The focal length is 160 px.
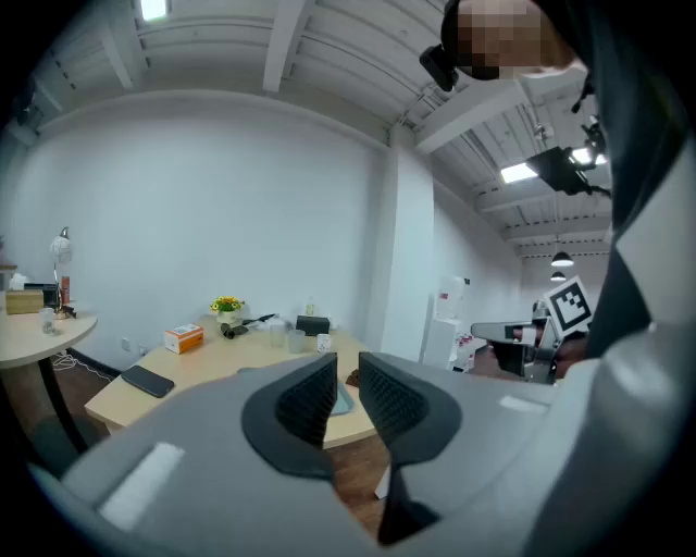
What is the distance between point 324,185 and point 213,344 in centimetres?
136.8

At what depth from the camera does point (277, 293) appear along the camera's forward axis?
116.5cm

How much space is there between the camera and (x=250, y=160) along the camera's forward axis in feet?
3.322

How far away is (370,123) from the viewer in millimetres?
1450

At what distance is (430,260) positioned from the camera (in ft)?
5.110

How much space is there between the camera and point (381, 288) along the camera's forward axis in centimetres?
142.4

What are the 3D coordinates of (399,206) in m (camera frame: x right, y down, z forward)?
(0.472, -0.634, 1.393)

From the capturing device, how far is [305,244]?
4.108ft

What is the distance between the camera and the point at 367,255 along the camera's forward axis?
1.524 m

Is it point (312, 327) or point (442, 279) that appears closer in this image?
point (312, 327)

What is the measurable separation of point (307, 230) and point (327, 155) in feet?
2.506

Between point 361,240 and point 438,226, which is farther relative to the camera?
point 438,226

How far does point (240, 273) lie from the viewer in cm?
104.2

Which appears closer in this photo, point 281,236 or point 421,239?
point 281,236

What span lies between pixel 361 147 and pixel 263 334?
1.910 meters

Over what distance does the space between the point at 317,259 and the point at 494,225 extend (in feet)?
14.478

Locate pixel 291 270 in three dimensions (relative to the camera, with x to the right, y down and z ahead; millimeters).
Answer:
(-426, -40, 1212)

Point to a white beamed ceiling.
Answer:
(326, 54)
